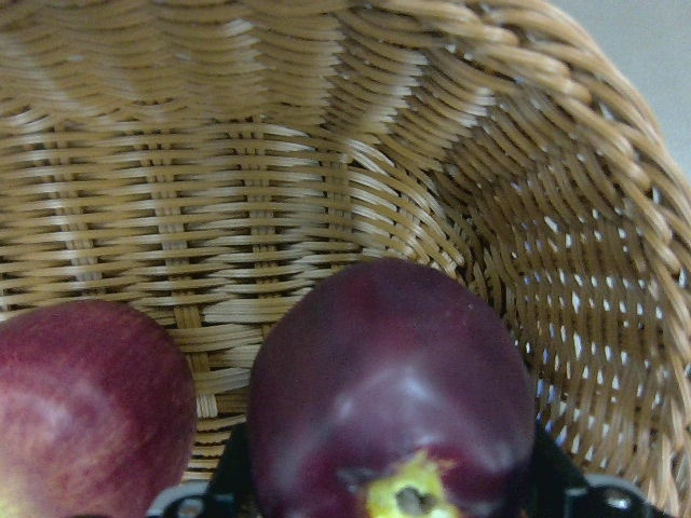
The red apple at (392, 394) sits 6.1 centimetres from the gripper's fingertips.
